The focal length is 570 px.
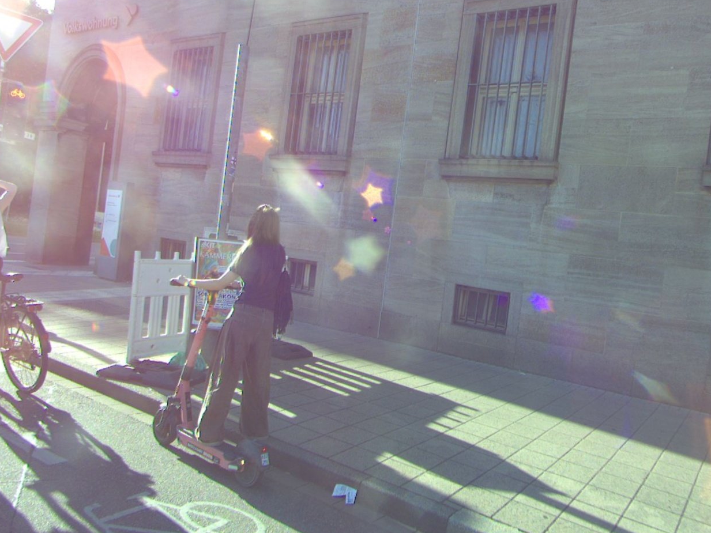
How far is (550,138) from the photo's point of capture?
688cm

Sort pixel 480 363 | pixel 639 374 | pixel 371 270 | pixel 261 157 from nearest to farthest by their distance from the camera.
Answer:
pixel 639 374
pixel 480 363
pixel 371 270
pixel 261 157

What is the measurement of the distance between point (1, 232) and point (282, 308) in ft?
9.03

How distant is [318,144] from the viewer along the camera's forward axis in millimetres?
9811

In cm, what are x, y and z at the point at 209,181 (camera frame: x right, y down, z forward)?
(-267, -153, 1105)

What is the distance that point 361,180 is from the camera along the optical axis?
28.8 feet

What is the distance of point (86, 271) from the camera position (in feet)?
45.9

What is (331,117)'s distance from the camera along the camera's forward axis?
9.26 meters

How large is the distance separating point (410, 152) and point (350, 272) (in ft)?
6.50

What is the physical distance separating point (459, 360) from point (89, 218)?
38.6ft

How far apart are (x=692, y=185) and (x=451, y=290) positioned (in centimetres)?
325

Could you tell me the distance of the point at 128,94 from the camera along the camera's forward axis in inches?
506

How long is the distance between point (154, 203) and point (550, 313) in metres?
8.45

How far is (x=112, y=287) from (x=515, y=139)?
27.2 ft

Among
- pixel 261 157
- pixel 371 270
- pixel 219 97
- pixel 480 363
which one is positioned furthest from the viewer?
pixel 219 97

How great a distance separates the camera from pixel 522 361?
6.99 meters

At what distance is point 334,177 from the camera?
9.10 metres

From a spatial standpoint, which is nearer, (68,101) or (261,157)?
(261,157)

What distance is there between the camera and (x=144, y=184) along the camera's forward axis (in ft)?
40.4

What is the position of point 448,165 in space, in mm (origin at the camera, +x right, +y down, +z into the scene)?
(1288, -1336, 7693)

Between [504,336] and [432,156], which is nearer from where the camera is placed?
[504,336]

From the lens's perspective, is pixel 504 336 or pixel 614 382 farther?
pixel 504 336

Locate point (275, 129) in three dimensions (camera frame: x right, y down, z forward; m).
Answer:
(-1.33, -2.26, 10.04)
